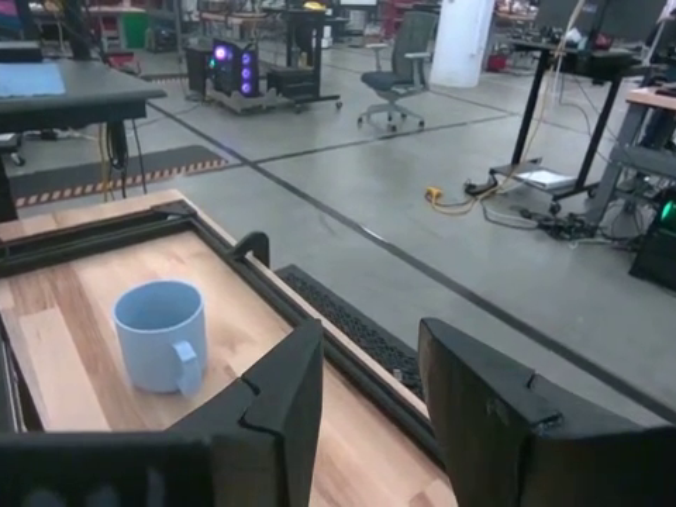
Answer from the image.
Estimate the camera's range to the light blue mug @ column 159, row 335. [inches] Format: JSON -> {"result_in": 16.1}
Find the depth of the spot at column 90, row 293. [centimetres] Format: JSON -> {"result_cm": 59.5}
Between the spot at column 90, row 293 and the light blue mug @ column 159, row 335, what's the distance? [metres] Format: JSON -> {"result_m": 0.249}
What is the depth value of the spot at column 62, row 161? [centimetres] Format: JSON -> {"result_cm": 320.6}
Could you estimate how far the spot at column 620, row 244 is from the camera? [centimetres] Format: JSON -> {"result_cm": 260.9}
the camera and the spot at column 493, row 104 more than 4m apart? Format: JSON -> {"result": true}
